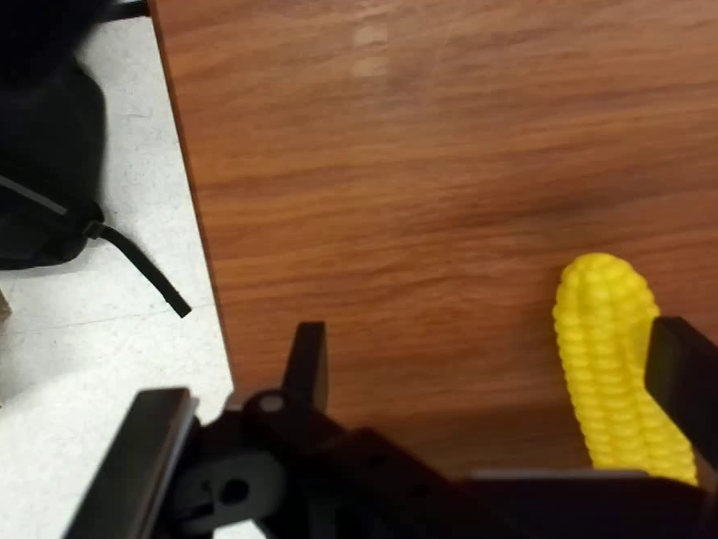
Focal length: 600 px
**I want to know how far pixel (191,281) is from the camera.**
110.6 cm

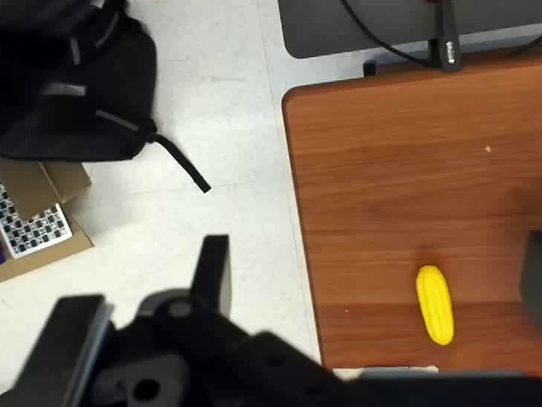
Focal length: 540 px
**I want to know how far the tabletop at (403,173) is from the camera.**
54.9 cm

